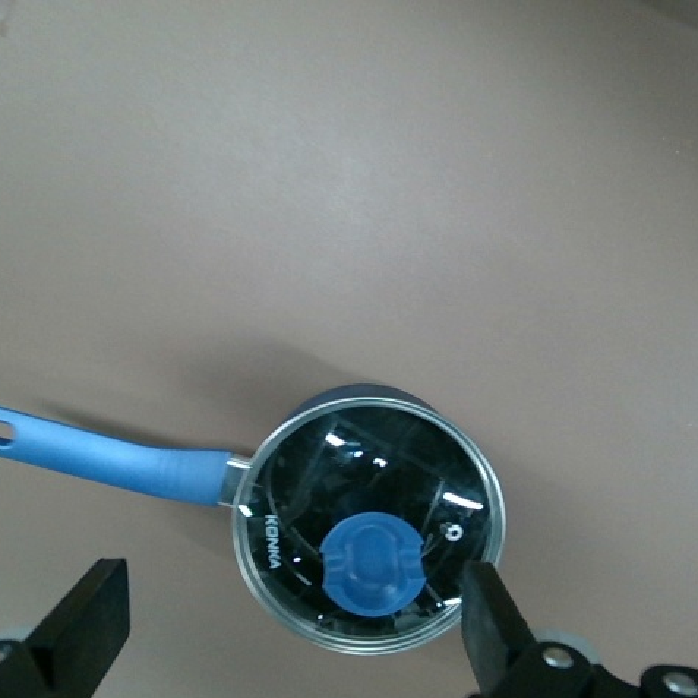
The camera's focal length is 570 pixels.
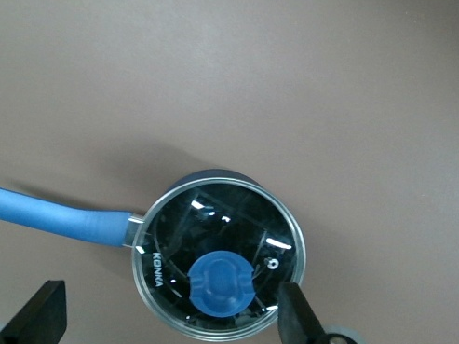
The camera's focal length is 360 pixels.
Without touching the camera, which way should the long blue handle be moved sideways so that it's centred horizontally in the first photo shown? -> Right.
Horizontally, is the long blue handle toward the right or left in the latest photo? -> Left.
